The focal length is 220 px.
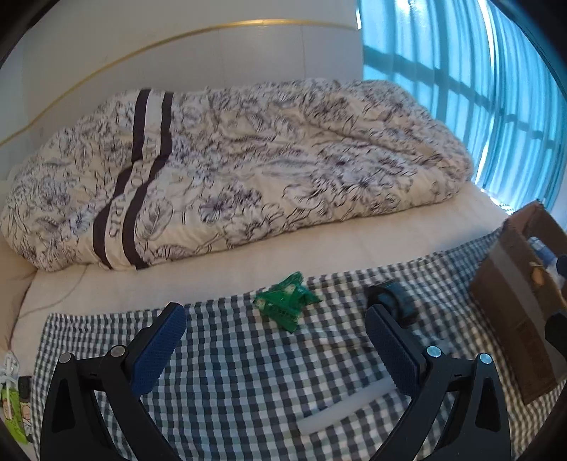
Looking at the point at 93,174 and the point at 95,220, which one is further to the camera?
the point at 93,174

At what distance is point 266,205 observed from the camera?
0.361 meters

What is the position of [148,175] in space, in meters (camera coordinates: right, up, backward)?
(-0.324, 0.174, -0.473)

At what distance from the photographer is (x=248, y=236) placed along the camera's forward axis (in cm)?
36.9

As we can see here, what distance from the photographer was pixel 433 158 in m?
0.397

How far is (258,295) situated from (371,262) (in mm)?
188

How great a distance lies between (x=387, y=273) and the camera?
293 mm

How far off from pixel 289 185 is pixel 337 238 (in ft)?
0.415

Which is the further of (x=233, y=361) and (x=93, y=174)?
(x=93, y=174)

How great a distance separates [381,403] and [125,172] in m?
0.702

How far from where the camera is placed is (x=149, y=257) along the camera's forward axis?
1.195 feet

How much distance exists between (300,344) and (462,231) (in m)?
0.418

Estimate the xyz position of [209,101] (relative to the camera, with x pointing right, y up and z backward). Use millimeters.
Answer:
(-230, 498, -628)

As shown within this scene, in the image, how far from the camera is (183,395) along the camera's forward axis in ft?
0.663

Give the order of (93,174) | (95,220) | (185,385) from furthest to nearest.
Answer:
(93,174) → (95,220) → (185,385)

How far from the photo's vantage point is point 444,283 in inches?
10.62

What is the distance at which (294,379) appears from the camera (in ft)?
0.710

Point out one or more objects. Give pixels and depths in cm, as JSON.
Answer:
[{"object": "checked cloth", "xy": [230, 372], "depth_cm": 22.7}]
